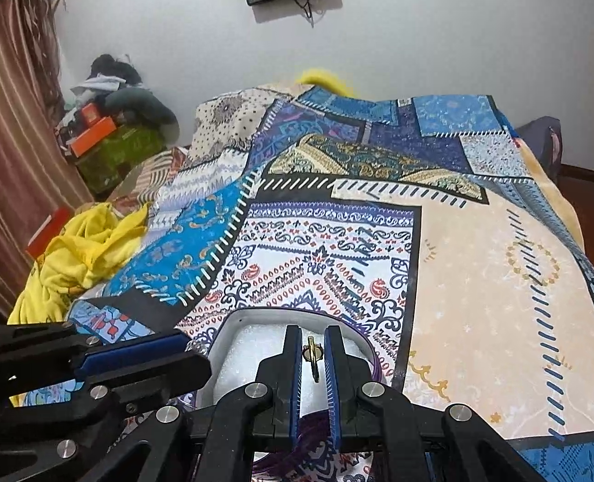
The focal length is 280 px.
How far does the camera sit from point (462,351)? Round it.

14 cm

Next: depth of point (214,60) minus depth of point (150,203). Round it.

57 cm

From the viewpoint of this shot, is point (337,400) under 10 cm away?

Yes

How far from the camera would you say point (258,322) is? Round it.

17 cm

I need to know: is point (473,162) nearer the camera than point (83,183) is?

Yes

distance point (337,400) and point (83,183)
Round it.

201 cm

